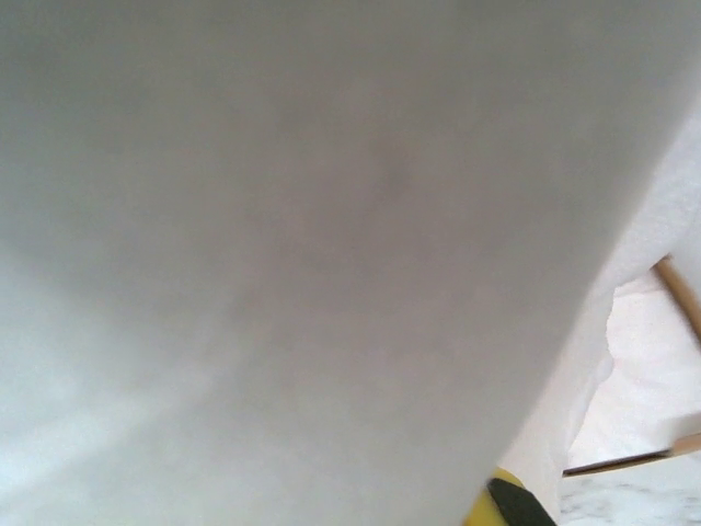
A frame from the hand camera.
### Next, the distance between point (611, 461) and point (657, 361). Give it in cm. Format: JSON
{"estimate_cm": 10.2}

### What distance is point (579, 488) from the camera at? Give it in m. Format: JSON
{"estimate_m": 0.379}

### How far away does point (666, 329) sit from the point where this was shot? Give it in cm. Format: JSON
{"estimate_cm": 38.9}

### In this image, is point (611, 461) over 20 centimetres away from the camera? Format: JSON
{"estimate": true}

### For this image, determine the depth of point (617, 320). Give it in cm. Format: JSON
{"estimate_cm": 39.9}

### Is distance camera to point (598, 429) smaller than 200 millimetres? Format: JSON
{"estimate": false}

